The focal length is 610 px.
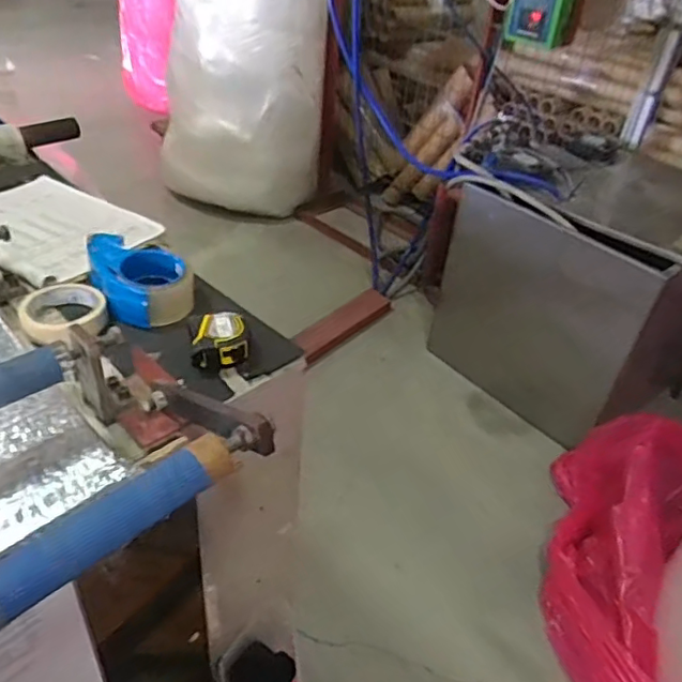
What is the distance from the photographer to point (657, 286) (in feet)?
4.508

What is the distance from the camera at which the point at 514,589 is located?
1.319m

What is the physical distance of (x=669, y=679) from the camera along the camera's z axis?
1081 millimetres

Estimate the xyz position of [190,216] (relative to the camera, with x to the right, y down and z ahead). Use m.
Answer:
(-0.669, -0.551, 2.705)

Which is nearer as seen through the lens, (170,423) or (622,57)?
(170,423)

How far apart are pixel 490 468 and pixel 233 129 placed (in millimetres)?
1633

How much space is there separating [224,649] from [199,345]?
525 millimetres

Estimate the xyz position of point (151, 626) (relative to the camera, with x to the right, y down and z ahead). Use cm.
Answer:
(-24.1, 36.4, 77.9)

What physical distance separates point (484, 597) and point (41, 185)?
1.183 meters

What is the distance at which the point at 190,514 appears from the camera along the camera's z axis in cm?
68.0

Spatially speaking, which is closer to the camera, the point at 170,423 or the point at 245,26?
the point at 170,423

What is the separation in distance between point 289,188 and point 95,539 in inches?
89.68

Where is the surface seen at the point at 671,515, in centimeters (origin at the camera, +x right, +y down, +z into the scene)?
(78.2, 41.2, 144.1)

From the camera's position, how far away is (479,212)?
1661 mm

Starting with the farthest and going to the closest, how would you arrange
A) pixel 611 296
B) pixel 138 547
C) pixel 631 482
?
pixel 611 296 > pixel 631 482 > pixel 138 547

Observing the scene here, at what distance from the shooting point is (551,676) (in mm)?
1210

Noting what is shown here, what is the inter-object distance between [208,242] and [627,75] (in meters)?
1.762

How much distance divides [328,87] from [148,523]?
2243mm

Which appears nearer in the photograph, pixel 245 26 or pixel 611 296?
pixel 611 296

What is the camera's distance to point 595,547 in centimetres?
131.2

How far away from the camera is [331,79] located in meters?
2.354

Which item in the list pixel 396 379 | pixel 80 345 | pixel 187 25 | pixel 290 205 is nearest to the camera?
pixel 80 345

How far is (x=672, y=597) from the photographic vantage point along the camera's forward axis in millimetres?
1099
